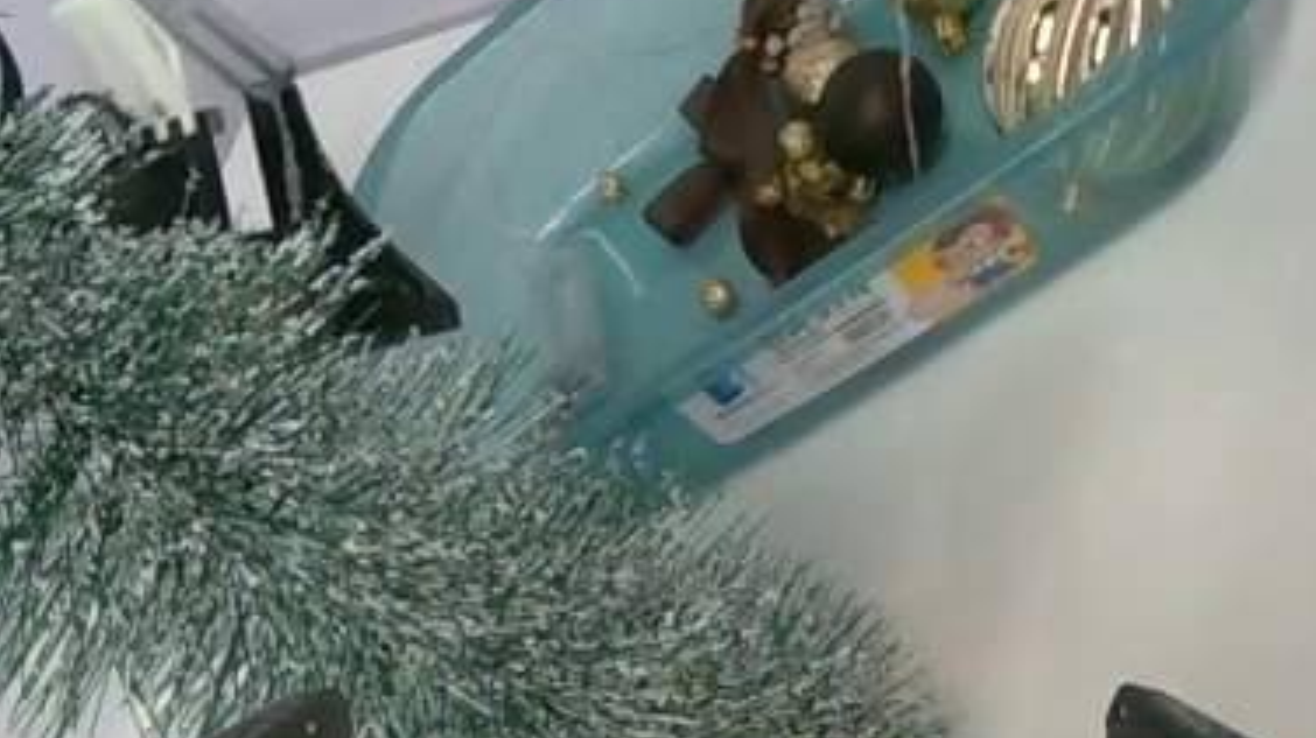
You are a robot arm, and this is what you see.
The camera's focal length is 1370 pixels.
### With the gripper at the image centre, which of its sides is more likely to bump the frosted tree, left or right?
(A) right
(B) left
B

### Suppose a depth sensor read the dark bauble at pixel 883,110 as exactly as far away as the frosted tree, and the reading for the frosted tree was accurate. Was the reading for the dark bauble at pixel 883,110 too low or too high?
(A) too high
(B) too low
B

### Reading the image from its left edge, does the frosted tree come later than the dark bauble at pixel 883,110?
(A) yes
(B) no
B

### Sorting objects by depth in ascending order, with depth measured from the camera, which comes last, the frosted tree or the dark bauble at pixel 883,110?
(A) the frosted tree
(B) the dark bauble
B

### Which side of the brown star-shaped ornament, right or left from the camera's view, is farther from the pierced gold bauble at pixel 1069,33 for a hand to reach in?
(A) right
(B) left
B

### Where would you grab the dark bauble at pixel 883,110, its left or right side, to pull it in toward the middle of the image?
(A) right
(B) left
B

